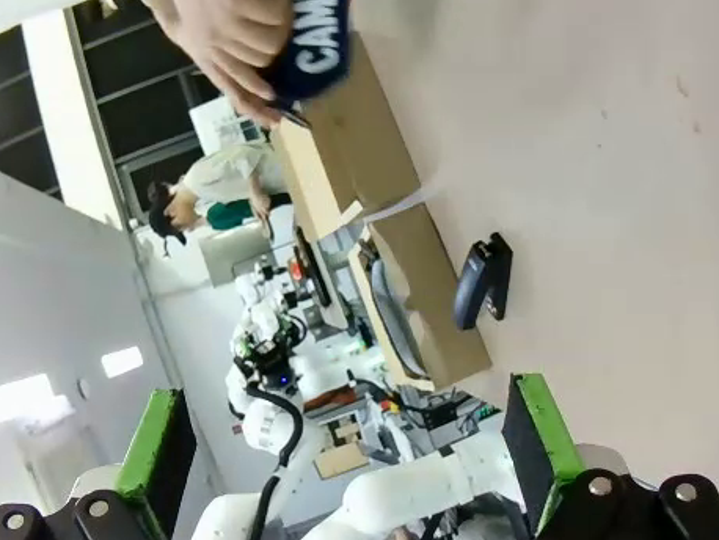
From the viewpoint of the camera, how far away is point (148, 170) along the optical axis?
589.8cm

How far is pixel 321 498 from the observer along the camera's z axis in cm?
503.3

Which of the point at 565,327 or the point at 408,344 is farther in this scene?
the point at 408,344

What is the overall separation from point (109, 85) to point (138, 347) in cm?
292.2

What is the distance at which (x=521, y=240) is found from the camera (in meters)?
0.53

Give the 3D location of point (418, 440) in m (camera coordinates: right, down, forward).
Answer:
(0.301, 0.847, 2.761)

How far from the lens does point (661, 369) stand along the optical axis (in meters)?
0.37

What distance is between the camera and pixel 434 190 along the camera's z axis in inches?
28.67

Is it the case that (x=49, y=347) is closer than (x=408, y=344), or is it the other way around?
(x=408, y=344)

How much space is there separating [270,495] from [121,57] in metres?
5.82

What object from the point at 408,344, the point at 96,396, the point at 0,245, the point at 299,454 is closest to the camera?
the point at 408,344

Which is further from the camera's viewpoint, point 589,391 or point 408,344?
point 408,344

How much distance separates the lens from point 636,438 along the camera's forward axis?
0.43 meters

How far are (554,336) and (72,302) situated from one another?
3920 millimetres

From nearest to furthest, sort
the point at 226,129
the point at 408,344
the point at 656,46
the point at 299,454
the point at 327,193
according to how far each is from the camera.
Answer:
the point at 656,46, the point at 408,344, the point at 327,193, the point at 299,454, the point at 226,129

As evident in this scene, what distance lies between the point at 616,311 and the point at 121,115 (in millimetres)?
6289

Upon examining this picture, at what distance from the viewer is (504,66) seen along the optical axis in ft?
1.43

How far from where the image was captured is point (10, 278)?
283.5cm

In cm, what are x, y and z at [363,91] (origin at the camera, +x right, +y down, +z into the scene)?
(0.7, -24.1, 75.1)

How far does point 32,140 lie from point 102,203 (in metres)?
1.12

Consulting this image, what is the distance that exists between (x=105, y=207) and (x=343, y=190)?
5.47 metres

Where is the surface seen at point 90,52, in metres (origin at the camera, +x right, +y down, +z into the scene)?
(-2.954, -2.410, 5.522)

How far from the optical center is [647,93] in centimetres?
29.3
